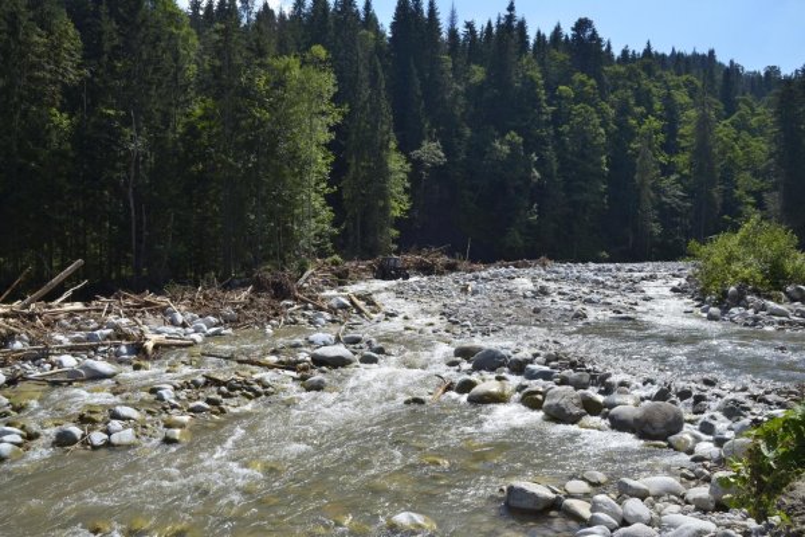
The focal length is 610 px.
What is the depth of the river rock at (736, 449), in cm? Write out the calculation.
Opposite edges: (722, 447), (749, 447)
Physical span ≈ 28.9 cm
Apparent span = 749 − 722 = 27 px
Distance = focal length × physical span ÷ apparent span = 610 × 28.9 ÷ 27 = 652.9 cm
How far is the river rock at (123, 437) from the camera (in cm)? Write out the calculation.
Opposite edges: (108, 442), (136, 434)
Physical span ≈ 35.4 cm
Apparent span = √((136 − 108)² + (442 − 434)²) = 29 px
Distance = focal length × physical span ÷ apparent span = 610 × 35.4 ÷ 29 = 744.6 cm
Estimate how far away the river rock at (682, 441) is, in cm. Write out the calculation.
Opposite edges: (667, 438), (693, 450)
Physical span ≈ 34.2 cm
Apparent span = √((693 − 667)² + (450 − 438)²) = 29 px
Distance = focal length × physical span ÷ apparent span = 610 × 34.2 ÷ 29 = 719.4 cm
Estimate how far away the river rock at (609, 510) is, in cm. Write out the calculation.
Opposite edges: (591, 500), (622, 516)
Physical span ≈ 32.4 cm
Apparent span = √((622 − 591)² + (516 − 500)²) = 35 px
Distance = focal length × physical span ÷ apparent span = 610 × 32.4 ÷ 35 = 564.7 cm
